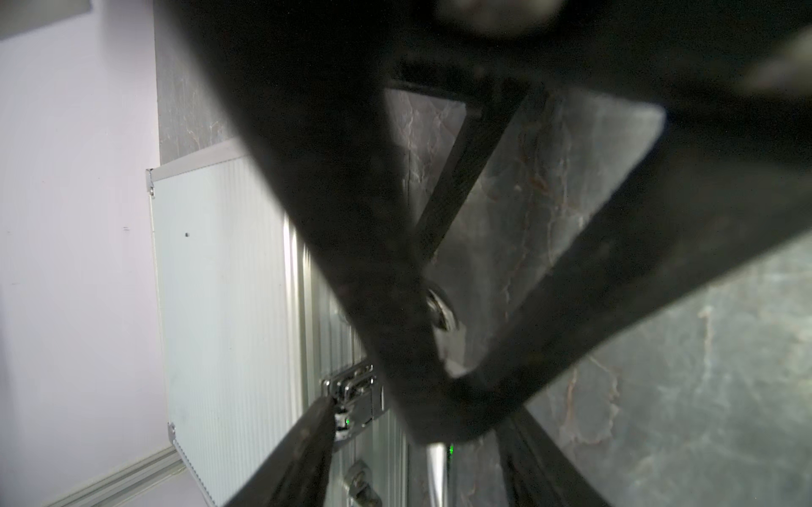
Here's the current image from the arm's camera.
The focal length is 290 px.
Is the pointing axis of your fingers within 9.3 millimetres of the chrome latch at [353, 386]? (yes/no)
No.
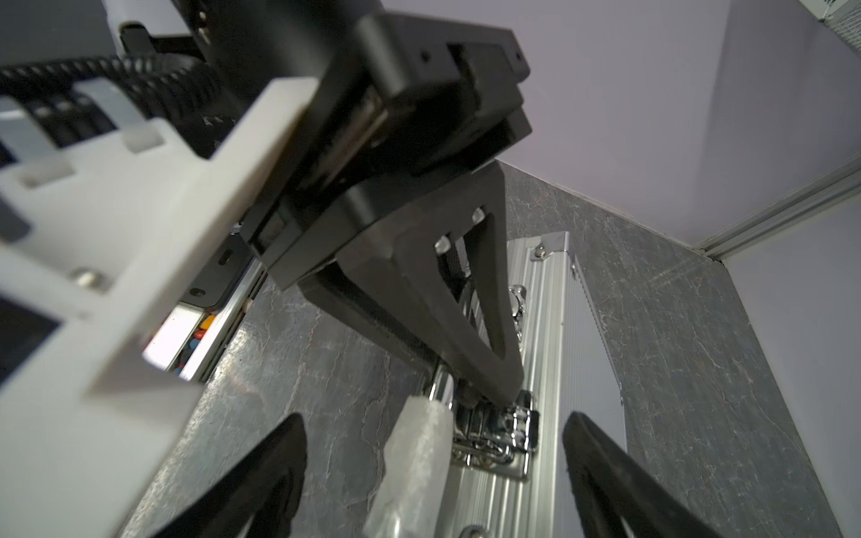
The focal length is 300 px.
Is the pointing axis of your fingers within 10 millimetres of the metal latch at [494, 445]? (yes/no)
No.
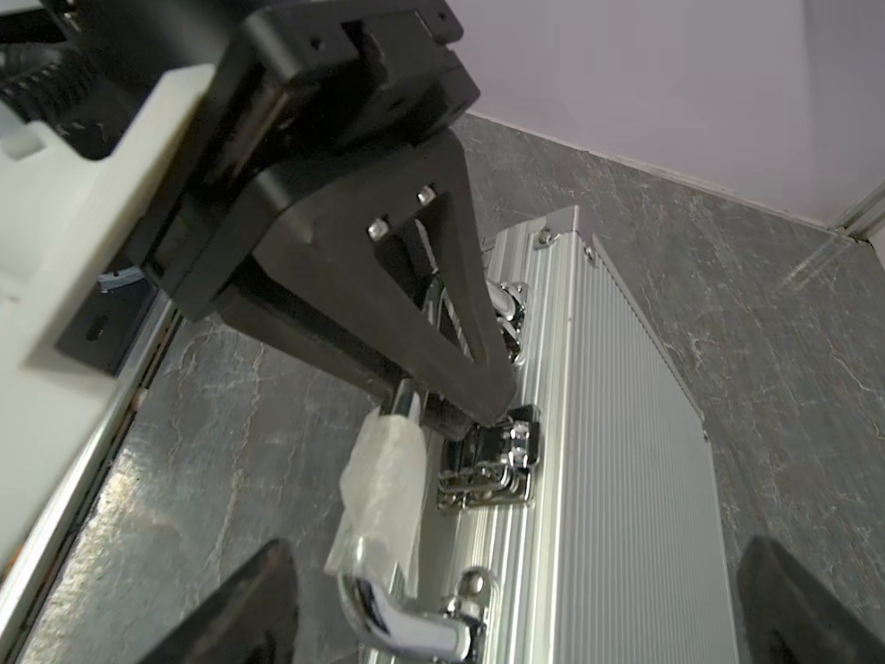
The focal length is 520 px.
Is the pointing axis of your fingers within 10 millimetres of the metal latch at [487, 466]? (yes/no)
No.
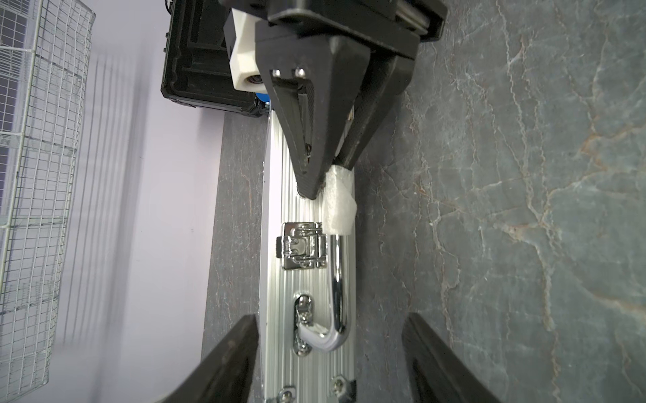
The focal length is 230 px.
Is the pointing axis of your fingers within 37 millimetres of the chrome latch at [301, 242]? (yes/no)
Yes.
